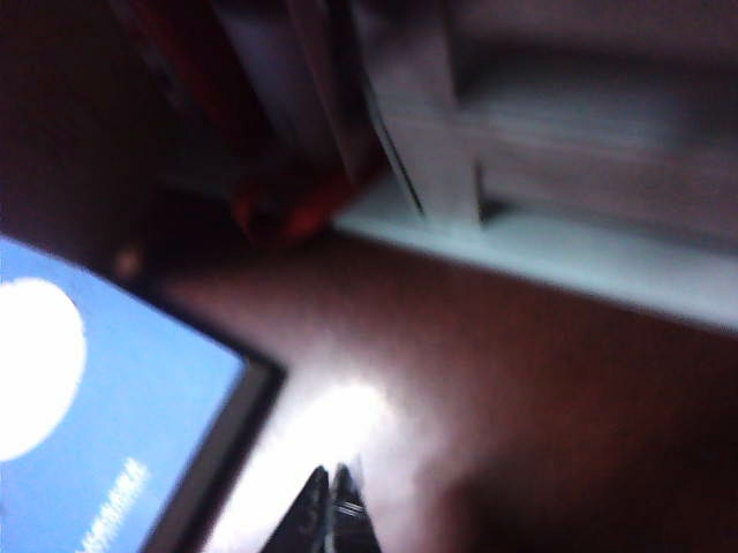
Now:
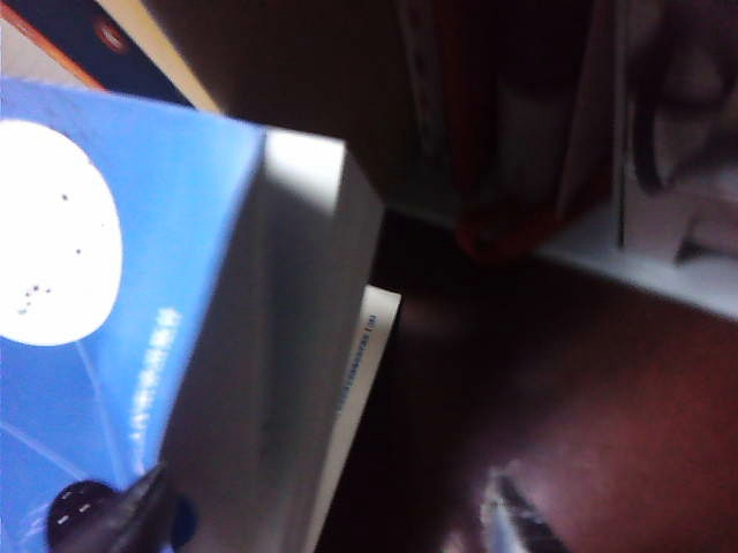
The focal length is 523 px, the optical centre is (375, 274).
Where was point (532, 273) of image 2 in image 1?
[331, 250]
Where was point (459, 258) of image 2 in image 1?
[249, 240]
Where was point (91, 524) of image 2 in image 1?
on the gripper
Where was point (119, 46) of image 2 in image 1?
out of view
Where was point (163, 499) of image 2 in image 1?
on the gripper
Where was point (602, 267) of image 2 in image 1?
[405, 236]
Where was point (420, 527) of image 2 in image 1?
out of view
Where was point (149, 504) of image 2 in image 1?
on the gripper
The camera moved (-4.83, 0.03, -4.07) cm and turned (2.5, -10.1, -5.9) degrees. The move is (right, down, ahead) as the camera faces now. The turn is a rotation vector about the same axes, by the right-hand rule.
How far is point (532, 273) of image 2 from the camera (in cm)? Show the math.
Match in image 1: (331, 250)
Lens distortion: small
Without the rotation = (331, 250) rotated by (-2.5, 10.1, 5.9) degrees = (425, 273)
Disparity in x = 425 - 532 = -107 px
Pixels from centre = 425 - 375 = 50 px
Depth = (focal length · move right - pixels from centre · move ahead) / disparity = (523 · (-4.83) - 50 · (-4.07)) / (-107) = (-2526.09 - (-203.5)) / (-107) = -2322.59 / (-107) = 21.7 cm
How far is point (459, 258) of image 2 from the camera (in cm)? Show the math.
Match in image 1: (249, 240)
Lens distortion: small
Without the rotation = (249, 240) rotated by (-2.5, 10.1, 5.9) degrees = (346, 256)
Disparity in x = 346 - 459 = -113 px
Pixels from centre = 346 - 375 = -29 px
Depth = (focal length · move right - pixels from centre · move ahead) / disparity = (523 · (-4.83) - (-29) · (-4.07)) / (-113) = (-2526.09 - 118.03) / (-113) = -2644.12 / (-113) = 23.4 cm
